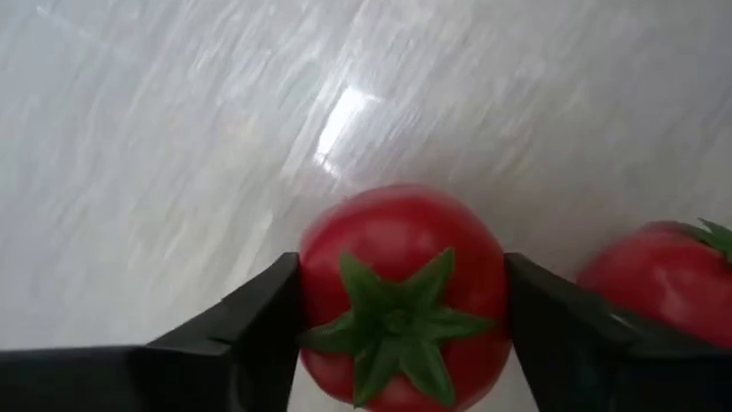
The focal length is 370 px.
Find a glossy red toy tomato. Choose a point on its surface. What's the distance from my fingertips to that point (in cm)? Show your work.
Where the fingertips would meet: at (404, 274), depth: about 11.0 cm
Glossy red toy tomato: at (407, 342), depth: about 8.5 cm
Ahead = object depth - fingertip depth = 8.5 - 11.0 = -2.5 cm
Right of the fingertips: about -0.1 cm
Down from the fingertips: about 1.2 cm
Total distance = sqrt(ahead^2 + right^2 + down^2) = sqrt((-2.5)^2 + (-0.1)^2 + 1.2^2) = 2.8 cm
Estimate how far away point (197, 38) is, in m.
0.141
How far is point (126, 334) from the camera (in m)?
0.158
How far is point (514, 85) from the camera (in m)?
0.138
